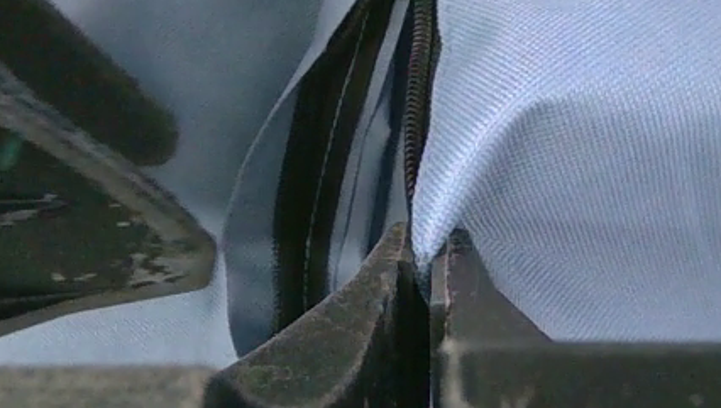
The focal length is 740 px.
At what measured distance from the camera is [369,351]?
8.5cm

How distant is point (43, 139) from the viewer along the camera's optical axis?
0.430 feet

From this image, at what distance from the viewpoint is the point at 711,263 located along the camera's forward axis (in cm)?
17.6

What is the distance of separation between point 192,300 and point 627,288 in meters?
0.126

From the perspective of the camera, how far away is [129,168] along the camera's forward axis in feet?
0.472

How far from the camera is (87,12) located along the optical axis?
0.206 metres

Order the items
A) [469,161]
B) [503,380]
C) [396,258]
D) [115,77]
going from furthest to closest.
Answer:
[115,77], [469,161], [396,258], [503,380]

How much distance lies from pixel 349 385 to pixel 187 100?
15.7 cm

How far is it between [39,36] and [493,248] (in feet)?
0.374

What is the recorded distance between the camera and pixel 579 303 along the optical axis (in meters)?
0.176

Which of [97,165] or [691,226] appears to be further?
[691,226]

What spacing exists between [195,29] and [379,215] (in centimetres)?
7.5

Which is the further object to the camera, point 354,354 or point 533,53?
point 533,53

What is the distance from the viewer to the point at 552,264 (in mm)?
168

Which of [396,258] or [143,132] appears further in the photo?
[143,132]

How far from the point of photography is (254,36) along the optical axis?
21.2cm

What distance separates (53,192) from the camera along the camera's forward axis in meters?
0.138

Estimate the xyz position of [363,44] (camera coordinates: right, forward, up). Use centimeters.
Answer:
(0.1, 18.1, 3.9)

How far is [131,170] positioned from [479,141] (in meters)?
0.067

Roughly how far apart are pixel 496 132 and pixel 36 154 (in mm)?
84

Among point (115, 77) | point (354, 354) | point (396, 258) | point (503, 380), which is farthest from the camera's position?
point (115, 77)

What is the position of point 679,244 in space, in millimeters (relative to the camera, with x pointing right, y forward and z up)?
(78, 171, -10)

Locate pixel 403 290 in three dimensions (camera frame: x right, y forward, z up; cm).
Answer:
(0.7, 11.1, -1.3)
